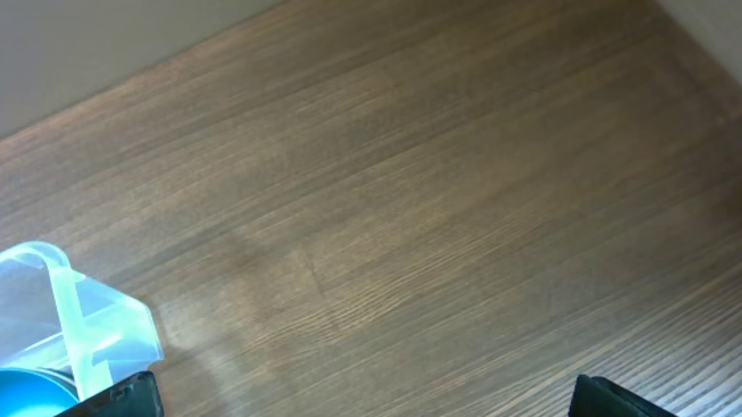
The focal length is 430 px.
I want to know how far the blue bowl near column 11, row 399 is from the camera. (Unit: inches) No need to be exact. 14 in
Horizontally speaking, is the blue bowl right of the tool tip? no
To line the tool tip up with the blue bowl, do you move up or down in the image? down
